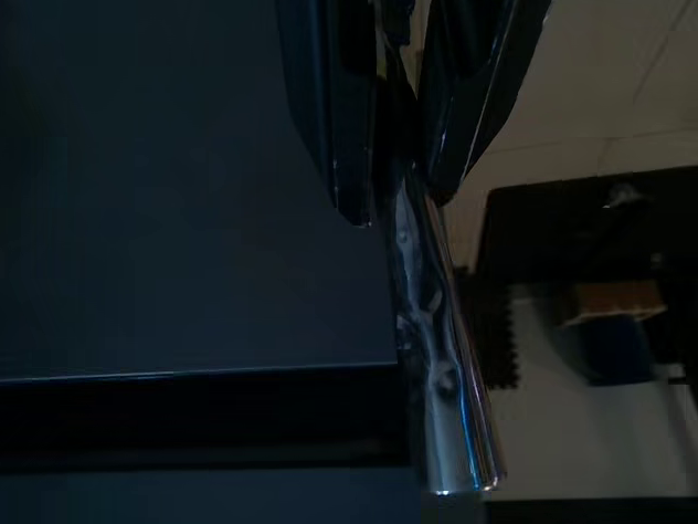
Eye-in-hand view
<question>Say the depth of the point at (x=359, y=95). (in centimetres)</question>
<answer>6.7 centimetres or so.</answer>
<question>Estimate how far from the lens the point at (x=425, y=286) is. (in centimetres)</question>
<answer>The point at (x=425, y=286) sits about 8.2 centimetres away.</answer>
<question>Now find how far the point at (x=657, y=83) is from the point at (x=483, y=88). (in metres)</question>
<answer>About 1.169 metres apart.</answer>
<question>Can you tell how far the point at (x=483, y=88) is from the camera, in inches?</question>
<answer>Estimated at 2.8 inches.</answer>
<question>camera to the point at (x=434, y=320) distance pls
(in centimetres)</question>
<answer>Maybe 8.1 centimetres.</answer>
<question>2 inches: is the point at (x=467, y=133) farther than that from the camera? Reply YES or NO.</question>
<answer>YES</answer>
